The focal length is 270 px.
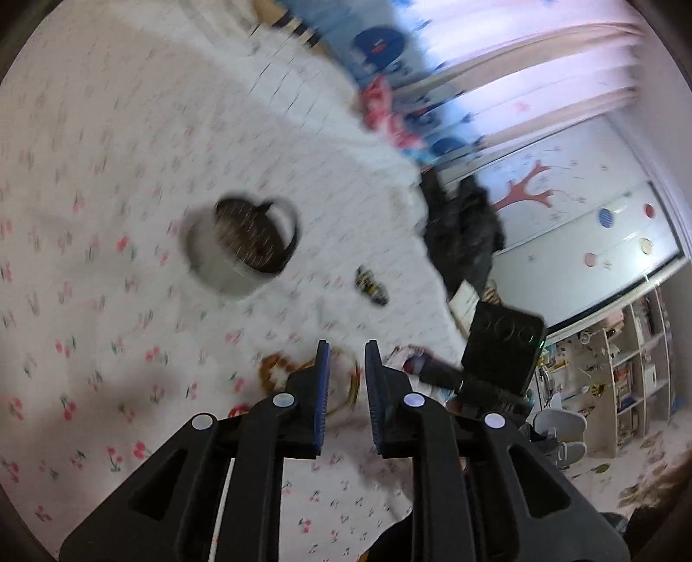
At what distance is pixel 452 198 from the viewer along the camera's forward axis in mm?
1038

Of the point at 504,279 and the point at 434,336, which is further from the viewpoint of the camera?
the point at 504,279

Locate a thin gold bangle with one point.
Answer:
(351, 383)

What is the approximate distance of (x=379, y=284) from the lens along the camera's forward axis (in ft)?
1.732

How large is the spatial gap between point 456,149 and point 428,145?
7.28 inches

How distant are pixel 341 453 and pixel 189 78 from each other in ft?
1.822

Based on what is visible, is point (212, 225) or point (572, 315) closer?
point (212, 225)

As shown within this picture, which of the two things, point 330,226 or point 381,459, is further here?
point 330,226

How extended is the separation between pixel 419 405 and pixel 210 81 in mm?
492

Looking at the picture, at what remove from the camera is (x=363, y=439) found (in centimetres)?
30.4

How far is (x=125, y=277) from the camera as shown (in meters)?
0.151

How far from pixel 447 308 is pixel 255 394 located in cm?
82.7

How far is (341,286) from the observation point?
1.365 ft

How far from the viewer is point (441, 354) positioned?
2.282ft

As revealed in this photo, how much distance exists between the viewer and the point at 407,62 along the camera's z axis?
822 millimetres

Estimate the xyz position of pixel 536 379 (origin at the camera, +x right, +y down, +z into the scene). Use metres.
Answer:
(1.235, 0.623, 1.301)

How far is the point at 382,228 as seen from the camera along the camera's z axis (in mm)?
677

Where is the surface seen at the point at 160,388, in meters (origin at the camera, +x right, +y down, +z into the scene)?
(-0.135, 0.078, 0.150)
